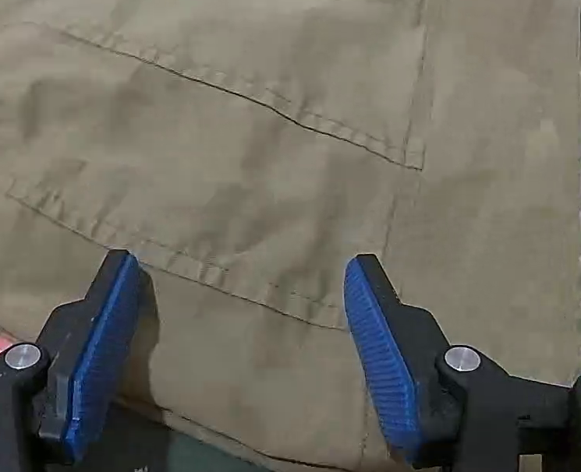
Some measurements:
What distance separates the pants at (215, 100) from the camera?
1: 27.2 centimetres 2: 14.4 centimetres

2

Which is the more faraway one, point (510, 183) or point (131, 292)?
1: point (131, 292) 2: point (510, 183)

2

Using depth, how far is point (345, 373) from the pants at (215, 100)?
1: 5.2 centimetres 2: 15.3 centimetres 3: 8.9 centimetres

3

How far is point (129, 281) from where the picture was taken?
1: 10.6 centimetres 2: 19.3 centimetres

1

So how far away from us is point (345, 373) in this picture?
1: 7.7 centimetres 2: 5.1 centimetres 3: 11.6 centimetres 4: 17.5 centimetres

3

